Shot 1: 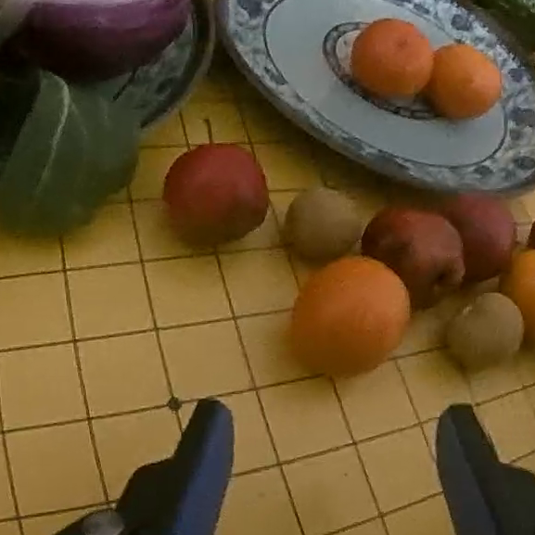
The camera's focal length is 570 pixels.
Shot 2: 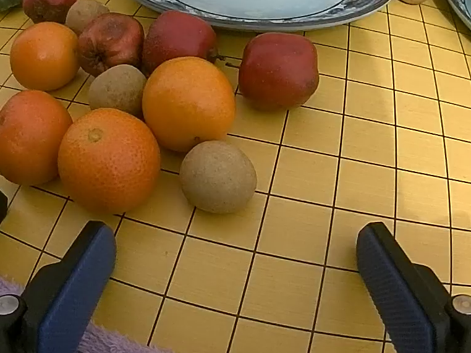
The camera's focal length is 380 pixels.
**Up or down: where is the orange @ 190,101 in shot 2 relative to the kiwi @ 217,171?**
up

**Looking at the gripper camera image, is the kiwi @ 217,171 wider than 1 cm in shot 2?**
yep

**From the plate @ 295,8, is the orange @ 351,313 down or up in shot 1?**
down

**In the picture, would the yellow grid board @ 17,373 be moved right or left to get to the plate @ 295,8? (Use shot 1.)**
right

